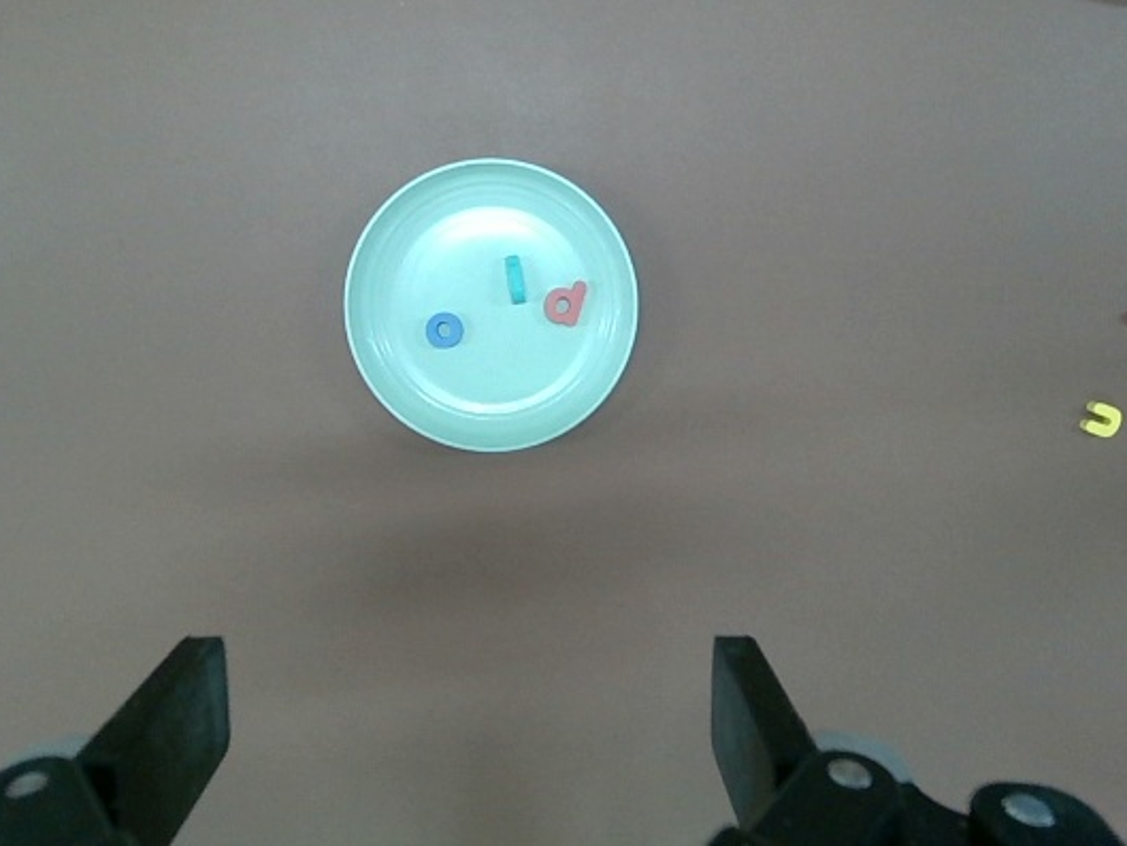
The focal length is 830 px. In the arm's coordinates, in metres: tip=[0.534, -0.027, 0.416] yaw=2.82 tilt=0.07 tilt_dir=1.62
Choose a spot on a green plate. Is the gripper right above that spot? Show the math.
Green plate: at (478, 344)
Where the gripper would land: (495, 343)
Gap right in the image ≈ -0.013 m
Gap up in the image ≈ 0.000 m
Image right, in the arm's axes = (cos(yaw), sin(yaw)) = (cos(2.82), sin(2.82)) = (-0.949, 0.316)
Image up, in the arm's axes = (-sin(yaw), cos(yaw)) = (-0.316, -0.949)
Move = gap right · image right + gap up · image up = -0.013 · (-0.949, 0.316) + 0.000 · (-0.316, -0.949) = (0.012, -0.004) m
Target = tip + move = (0.534, -0.027) + (0.012, -0.004) = (0.546, -0.031) m
Length of the move = √(0.012² + (-0.004)²) = 0.013 m
Lined up (within 0.02 m)? 0.013 < 0.02, so yes
